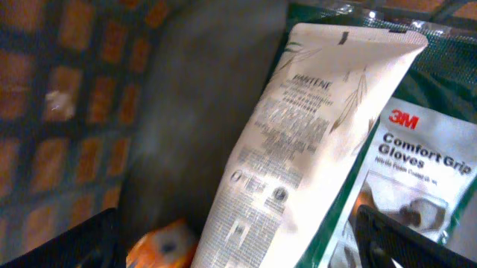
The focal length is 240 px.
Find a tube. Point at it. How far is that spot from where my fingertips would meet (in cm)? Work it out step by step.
Where the fingertips would meet: at (237, 220), depth ≈ 9.5 cm
Tube: at (343, 65), depth ≈ 12.9 cm
Ahead = object depth - fingertip depth = 12.9 - 9.5 = 3.4 cm
Right of the fingertips ≈ 5.7 cm
Down from the fingertips ≈ -7.0 cm
Distance = √(ahead² + right² + down²) = √(3.4² + 5.7² + (-7.0)²) = 9.6 cm
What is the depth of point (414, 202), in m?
0.140
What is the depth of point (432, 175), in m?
0.137
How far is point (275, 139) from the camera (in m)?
0.129
